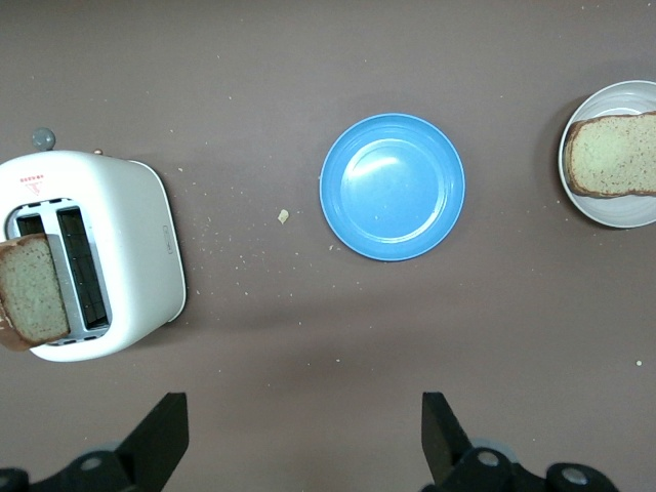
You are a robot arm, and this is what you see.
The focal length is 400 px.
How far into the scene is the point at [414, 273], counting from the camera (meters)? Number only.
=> 0.577
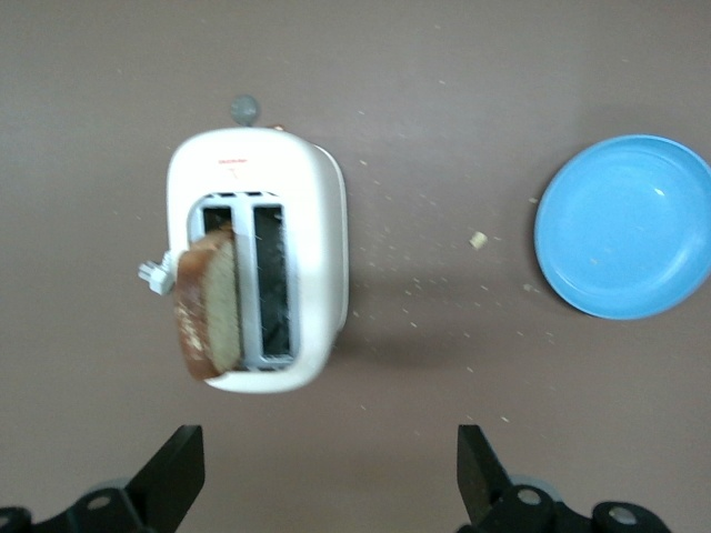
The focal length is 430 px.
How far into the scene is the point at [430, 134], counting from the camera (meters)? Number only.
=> 0.478
